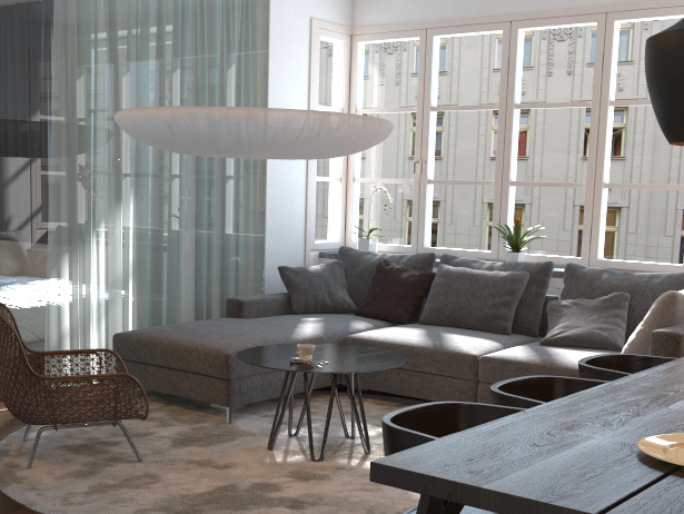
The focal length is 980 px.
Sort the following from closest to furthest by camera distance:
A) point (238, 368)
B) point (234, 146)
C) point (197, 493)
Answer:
1. point (197, 493)
2. point (234, 146)
3. point (238, 368)

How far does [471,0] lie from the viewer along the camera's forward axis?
7.16 meters

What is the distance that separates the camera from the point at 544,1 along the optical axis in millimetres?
6814

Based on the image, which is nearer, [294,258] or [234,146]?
[234,146]

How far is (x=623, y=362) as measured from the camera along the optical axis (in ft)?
12.9

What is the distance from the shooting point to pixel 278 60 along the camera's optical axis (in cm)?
716

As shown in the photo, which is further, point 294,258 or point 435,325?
point 294,258

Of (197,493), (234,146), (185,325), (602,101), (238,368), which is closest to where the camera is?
(197,493)

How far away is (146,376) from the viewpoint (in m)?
5.68

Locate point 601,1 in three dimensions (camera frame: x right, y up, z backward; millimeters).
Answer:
(1681, 1646, -6572)

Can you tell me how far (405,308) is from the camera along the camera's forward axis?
256 inches

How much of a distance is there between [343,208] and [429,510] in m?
5.70

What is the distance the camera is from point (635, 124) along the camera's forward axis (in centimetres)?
6129

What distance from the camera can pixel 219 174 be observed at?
6.75 metres

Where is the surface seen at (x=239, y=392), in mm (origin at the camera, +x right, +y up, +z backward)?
(-562, -742, -5350)

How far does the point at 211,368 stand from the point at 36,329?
112 cm

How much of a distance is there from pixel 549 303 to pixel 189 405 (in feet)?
7.39

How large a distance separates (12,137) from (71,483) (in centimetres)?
220

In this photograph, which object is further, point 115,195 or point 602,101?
point 602,101

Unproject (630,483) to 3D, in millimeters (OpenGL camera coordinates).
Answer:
(621, -488, -2092)

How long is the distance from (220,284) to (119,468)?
256 centimetres

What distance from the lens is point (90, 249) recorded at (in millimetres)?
5923

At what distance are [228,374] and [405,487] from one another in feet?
10.6
